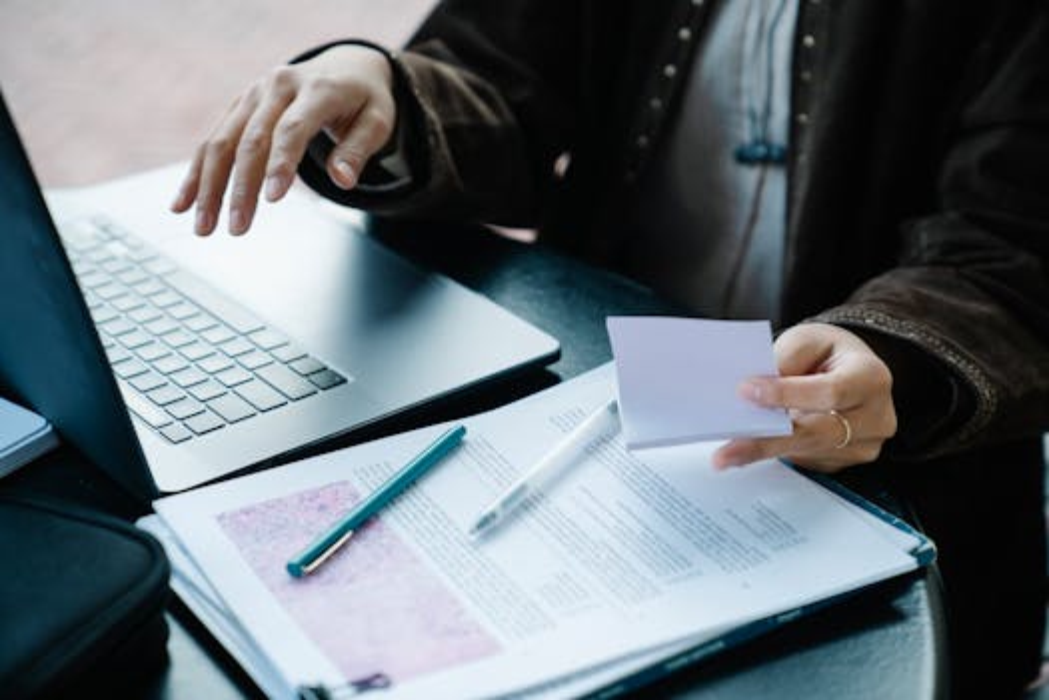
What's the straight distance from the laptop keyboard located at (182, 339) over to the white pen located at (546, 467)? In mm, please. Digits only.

286

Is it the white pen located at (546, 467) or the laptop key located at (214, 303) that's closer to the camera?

white pen

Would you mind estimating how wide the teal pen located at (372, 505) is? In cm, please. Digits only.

0.9

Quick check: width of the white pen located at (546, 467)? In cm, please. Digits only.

1.1

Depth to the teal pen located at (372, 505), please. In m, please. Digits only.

0.933

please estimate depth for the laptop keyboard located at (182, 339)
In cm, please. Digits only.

111.2

